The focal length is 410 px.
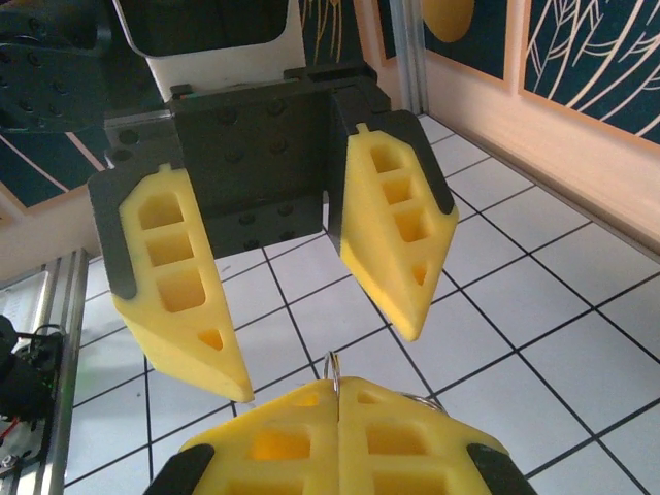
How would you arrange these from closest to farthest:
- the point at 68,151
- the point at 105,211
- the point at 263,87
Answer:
the point at 105,211
the point at 263,87
the point at 68,151

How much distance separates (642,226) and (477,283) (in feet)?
0.687

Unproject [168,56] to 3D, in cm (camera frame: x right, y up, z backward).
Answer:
(-4.6, 5.6, -11.7)

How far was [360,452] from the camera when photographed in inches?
2.41

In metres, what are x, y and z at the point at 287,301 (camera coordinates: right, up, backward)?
(-0.058, -0.068, -0.553)

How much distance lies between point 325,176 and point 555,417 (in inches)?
13.69

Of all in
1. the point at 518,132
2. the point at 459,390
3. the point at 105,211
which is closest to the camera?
the point at 105,211

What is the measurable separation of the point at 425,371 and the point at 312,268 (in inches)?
8.72

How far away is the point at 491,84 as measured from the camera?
631 millimetres

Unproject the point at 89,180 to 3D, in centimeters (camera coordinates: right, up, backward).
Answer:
(-6.5, 1.9, -10.9)

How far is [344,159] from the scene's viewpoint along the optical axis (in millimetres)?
136

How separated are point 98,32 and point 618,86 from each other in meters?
0.501

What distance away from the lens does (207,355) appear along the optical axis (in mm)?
97

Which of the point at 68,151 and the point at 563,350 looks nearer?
the point at 563,350

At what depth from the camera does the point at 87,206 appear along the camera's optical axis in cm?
73.1

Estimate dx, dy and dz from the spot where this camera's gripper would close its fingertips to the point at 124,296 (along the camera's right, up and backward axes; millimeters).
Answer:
(-52, 24, -5)

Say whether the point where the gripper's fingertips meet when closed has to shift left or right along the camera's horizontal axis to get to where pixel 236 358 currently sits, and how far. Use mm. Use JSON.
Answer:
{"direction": "left", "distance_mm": 24}

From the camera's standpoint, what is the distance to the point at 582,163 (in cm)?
53.3

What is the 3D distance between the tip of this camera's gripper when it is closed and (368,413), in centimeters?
2.1

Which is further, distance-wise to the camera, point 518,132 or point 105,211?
point 518,132

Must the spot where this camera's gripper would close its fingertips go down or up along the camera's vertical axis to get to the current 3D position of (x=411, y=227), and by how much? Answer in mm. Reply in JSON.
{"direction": "up", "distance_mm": 42}

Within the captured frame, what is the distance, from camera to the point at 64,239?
0.751m

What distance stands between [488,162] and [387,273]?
60.6cm

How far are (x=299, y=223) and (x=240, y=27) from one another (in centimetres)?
7.9

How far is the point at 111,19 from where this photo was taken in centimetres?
17.4

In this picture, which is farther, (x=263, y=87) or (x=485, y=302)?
(x=485, y=302)

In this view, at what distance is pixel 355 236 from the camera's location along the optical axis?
143 mm
